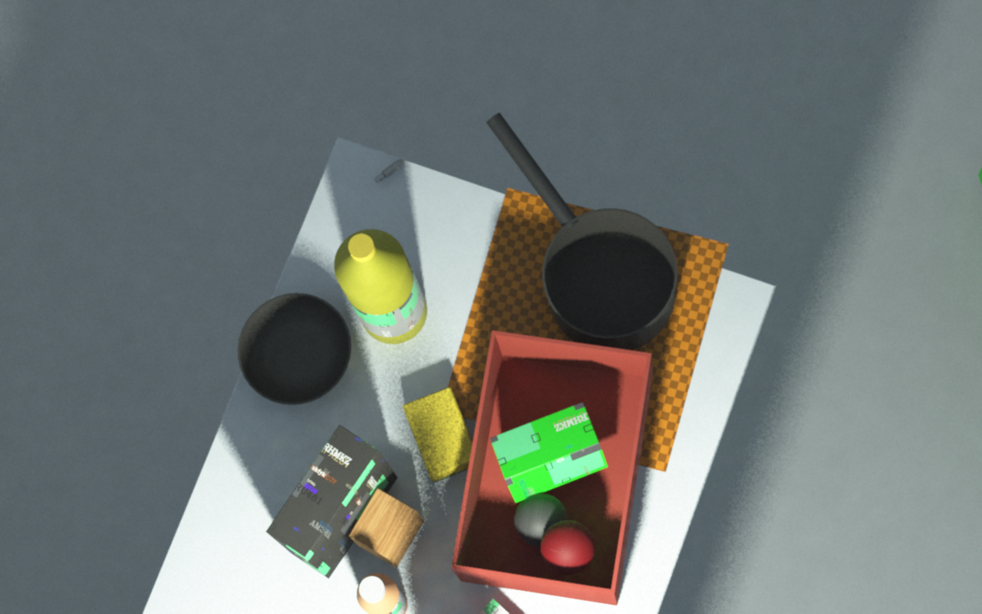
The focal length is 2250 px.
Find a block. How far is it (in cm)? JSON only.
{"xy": [387, 527], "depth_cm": 277.7}
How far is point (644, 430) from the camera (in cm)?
286.3
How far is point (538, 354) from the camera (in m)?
2.857
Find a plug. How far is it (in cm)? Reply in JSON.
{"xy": [390, 170], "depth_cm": 297.3}
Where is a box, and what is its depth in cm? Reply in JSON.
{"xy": [548, 452], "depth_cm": 275.5}
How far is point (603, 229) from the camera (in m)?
2.916
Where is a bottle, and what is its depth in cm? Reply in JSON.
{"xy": [380, 285], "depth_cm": 268.7}
